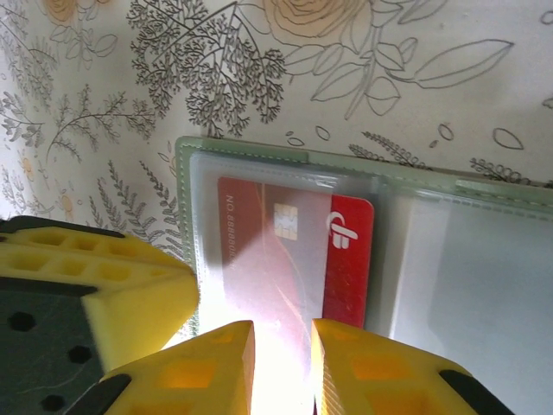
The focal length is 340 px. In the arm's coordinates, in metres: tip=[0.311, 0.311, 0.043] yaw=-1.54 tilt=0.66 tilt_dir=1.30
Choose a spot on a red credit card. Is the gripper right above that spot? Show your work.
Red credit card: at (350, 260)
Where the gripper would land: (315, 307)
Error right in the image ≈ 0.012 m
Error up in the image ≈ 0.019 m
Image right, in the arm's axes = (cos(yaw), sin(yaw)) = (cos(-1.54), sin(-1.54)) = (0.031, -1.000)
Image up, in the arm's axes = (-sin(yaw), cos(yaw)) = (1.000, 0.031)
Move = error right · image right + error up · image up = 0.012 · (0.031, -1.000) + 0.019 · (1.000, 0.031) = (0.019, -0.011) m
New position = tip + move = (0.311, 0.311) + (0.019, -0.011) = (0.330, 0.300) m
Distance to move = √(0.019² + (-0.011)²) = 0.022 m
Lined up (within 0.02 m)? 0.022 ≥ 0.02, so no
